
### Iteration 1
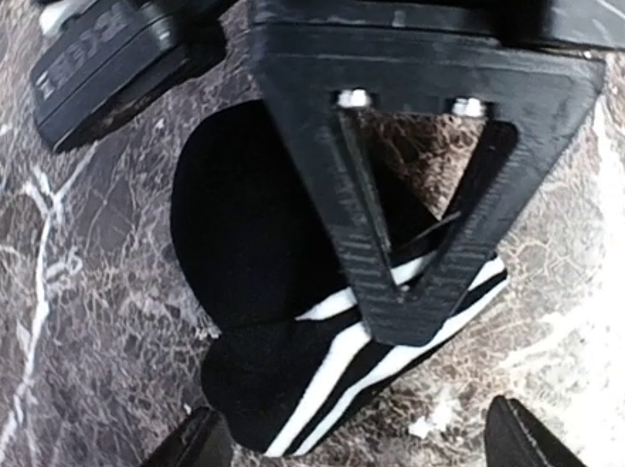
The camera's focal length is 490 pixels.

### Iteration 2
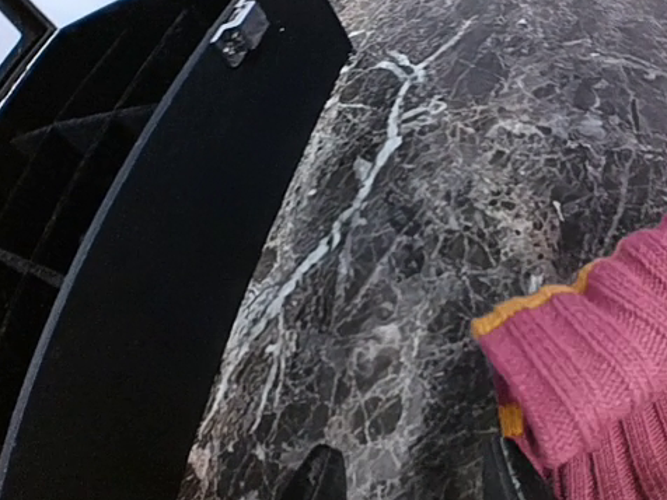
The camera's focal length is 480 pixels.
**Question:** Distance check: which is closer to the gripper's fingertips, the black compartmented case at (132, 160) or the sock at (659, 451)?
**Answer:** The sock

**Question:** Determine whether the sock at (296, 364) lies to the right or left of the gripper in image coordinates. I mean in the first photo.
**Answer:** Left

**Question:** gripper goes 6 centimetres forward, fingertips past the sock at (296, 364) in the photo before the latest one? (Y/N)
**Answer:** Y

